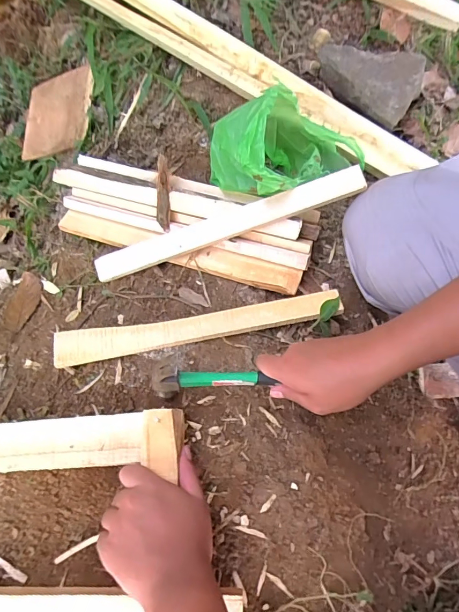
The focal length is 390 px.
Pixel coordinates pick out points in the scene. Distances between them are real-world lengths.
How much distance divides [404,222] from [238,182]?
23.7 centimetres

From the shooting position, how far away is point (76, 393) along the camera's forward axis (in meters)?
0.52

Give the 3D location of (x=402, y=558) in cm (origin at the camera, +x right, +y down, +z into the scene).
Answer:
(22.8, 33.2, 51.4)

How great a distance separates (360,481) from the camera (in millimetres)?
533

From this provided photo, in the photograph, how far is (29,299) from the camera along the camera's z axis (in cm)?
63.4

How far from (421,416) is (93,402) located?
0.50 meters

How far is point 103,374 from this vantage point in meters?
0.53

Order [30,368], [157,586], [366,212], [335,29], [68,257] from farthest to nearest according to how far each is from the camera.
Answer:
[335,29] > [68,257] > [30,368] > [366,212] > [157,586]

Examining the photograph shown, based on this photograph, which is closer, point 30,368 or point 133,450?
point 133,450

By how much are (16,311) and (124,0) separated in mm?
642

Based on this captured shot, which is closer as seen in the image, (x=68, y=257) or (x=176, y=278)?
(x=176, y=278)

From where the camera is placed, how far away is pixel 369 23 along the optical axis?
70.7cm

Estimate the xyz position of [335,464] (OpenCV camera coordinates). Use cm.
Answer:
(14.1, 21.1, 52.0)

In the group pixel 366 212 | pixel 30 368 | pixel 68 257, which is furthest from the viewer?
pixel 68 257

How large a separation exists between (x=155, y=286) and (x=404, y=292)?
0.34 m

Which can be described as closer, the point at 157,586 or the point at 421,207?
the point at 157,586

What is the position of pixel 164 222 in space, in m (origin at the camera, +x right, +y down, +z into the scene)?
(-0.097, -0.126, 0.585)

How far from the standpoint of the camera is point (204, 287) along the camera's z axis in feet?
1.88

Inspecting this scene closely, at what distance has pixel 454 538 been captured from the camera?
0.55 meters

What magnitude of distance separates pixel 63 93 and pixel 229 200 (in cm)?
52.3

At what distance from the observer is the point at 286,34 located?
70.8 centimetres

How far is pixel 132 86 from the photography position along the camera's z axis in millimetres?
767

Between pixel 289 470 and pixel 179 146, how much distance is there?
563 millimetres
